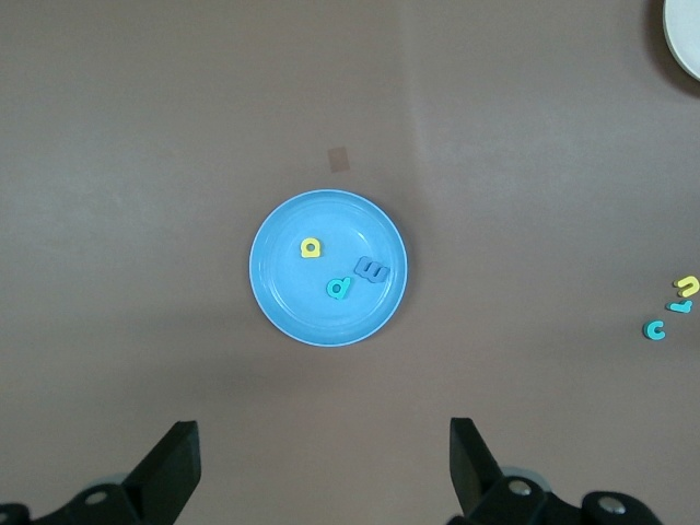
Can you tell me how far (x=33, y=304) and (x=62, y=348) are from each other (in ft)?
0.233

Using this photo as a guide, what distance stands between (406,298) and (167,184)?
344 mm

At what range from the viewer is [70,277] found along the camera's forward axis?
56.6 centimetres

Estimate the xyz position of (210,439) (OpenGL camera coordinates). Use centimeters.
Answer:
(-19.7, -23.7, -58.1)

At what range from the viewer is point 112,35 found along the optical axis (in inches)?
21.04

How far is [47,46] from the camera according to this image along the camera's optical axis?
21.20 inches

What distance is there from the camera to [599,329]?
21.59 inches

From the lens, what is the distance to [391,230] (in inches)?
20.80

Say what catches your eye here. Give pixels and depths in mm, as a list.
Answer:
- blue plate (287,296): 554 mm

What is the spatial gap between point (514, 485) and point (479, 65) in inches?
20.91

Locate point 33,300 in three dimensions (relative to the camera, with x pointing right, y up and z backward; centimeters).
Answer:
(-43.5, -4.5, -57.1)

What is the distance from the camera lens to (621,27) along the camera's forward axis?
514 mm

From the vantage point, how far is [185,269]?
1.837 feet

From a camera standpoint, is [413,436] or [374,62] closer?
[374,62]

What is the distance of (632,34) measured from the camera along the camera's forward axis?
514mm

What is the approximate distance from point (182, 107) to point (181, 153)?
2.28 inches
